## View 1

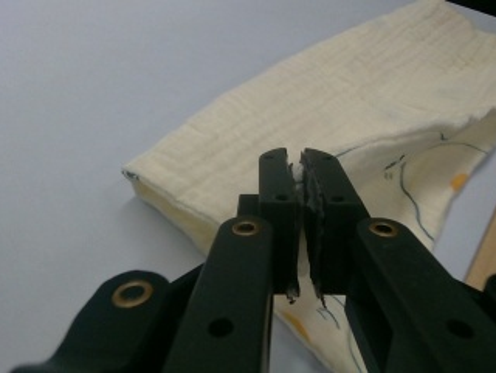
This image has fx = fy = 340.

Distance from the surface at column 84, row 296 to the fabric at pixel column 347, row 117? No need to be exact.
0.18 m
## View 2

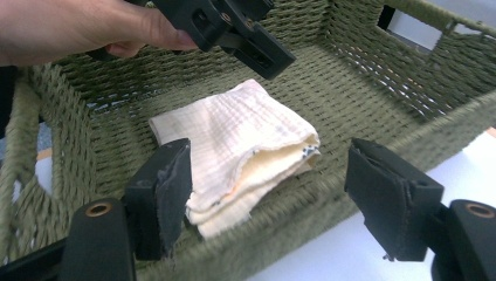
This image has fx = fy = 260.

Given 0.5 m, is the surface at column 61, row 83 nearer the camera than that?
yes
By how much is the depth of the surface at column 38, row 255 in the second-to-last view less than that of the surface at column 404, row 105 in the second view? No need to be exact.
0.16 m
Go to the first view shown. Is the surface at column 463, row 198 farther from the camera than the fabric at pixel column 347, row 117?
no
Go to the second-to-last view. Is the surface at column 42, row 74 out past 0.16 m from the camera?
yes
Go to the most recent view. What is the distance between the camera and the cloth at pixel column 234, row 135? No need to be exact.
0.26 m
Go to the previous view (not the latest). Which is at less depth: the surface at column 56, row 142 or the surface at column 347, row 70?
the surface at column 56, row 142
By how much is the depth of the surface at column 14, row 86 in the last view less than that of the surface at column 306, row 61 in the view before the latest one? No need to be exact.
0.07 m
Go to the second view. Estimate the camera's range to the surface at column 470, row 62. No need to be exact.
0.25 m
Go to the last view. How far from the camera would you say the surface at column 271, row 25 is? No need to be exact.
0.35 m
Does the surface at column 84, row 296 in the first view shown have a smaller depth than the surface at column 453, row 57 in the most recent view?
yes
